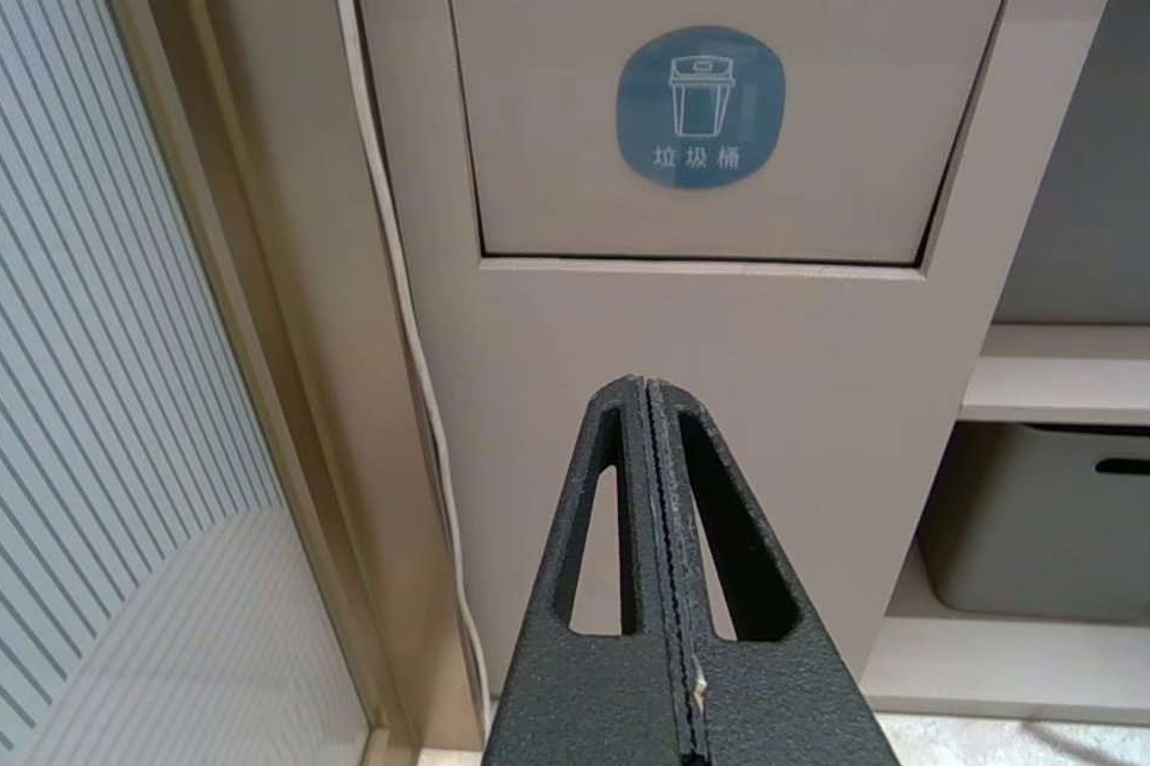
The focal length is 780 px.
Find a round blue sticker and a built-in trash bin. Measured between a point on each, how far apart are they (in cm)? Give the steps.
Round blue sticker: at (700, 81), depth ~ 45.7 cm
Built-in trash bin: at (1076, 507), depth ~ 79.6 cm
Offset across the image ~ 52.7 cm
Depth offset = 79.6 - 45.7 = 33.9 cm
Distance = sqrt(offset across the image**2 + depth offset**2) = sqrt(52.7**2 + 33.9**2) = 62.7 cm
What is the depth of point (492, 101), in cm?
47.2
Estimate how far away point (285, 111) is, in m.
0.421
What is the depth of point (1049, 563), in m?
0.862
